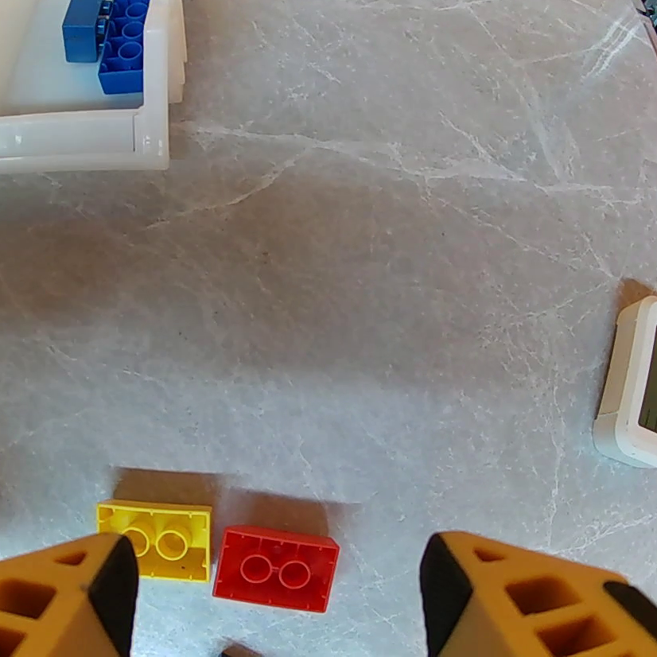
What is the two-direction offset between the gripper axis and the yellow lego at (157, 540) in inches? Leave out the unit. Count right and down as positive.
-1.8, 3.9
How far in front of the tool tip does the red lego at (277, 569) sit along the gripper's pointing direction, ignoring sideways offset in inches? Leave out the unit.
2.4
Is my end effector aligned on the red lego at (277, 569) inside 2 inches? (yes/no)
No.
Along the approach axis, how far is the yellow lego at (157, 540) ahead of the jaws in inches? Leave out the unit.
2.7
